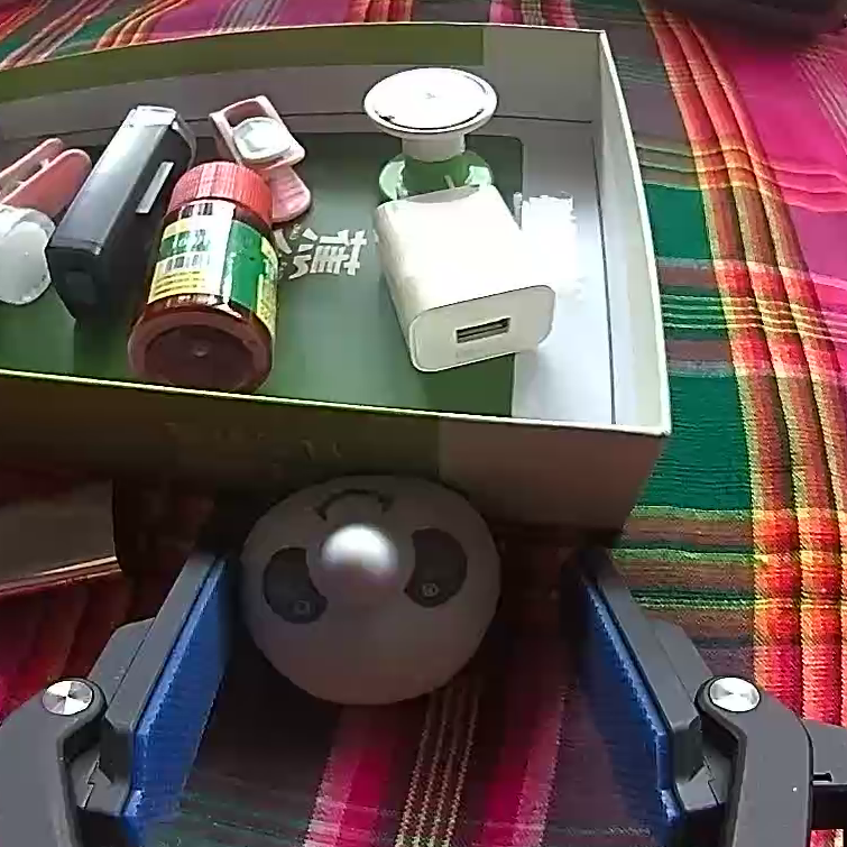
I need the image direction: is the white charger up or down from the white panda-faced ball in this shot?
Up.
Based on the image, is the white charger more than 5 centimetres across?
No.
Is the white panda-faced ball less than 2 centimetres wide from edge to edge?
No.
